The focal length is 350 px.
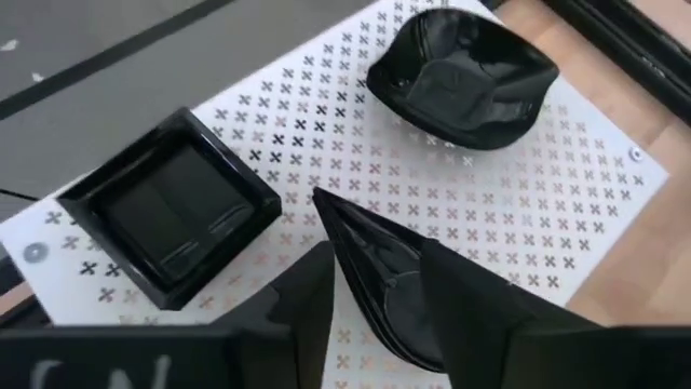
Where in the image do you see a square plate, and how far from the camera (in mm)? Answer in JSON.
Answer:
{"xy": [173, 211], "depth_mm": 151}

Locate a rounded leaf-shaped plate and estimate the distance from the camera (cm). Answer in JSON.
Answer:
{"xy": [464, 70], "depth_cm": 19.8}

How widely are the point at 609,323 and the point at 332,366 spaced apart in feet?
1.004

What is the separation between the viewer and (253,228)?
5.99 inches

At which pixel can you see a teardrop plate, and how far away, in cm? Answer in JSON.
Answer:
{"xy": [384, 281], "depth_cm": 14.2}

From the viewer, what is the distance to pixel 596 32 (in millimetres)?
434

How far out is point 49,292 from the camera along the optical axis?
157mm

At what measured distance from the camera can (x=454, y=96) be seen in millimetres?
191

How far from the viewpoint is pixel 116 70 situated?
3.767 ft

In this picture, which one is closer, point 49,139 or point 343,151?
point 343,151

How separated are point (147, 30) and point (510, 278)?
144.1 cm

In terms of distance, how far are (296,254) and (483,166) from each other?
0.389ft

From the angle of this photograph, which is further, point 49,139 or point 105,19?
point 105,19

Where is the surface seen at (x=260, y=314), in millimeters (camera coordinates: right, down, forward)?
(-16, 21, 62)

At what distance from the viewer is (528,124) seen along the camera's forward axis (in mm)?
184

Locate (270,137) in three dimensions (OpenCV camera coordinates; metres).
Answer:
(-0.043, -0.034, 0.196)

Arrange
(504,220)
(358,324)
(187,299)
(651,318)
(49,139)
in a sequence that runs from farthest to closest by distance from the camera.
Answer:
(49,139) → (651,318) → (504,220) → (358,324) → (187,299)

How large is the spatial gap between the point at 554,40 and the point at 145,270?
0.506 metres

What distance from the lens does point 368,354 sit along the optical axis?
0.542 feet

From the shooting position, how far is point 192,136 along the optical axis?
15.8cm
